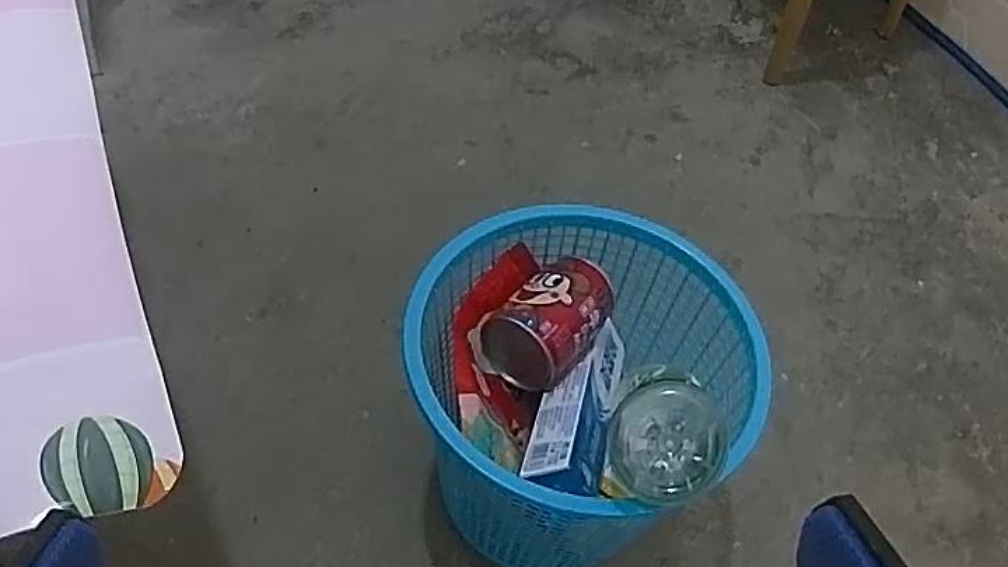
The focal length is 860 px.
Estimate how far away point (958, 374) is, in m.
0.828
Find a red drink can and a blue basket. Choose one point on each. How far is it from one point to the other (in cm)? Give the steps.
Red drink can: pixel (535, 342), depth ≈ 60.0 cm
Blue basket: pixel (682, 317), depth ≈ 64.8 cm
Difference across the image ≈ 12.1 cm
Depth difference = 64.8 − 60.0 = 4.8 cm
Straight-line distance = √(difference across the image² + depth difference²) = √(12.1² + 4.8²) = 13.0 cm
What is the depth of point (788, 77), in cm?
115.3
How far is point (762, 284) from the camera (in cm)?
89.7
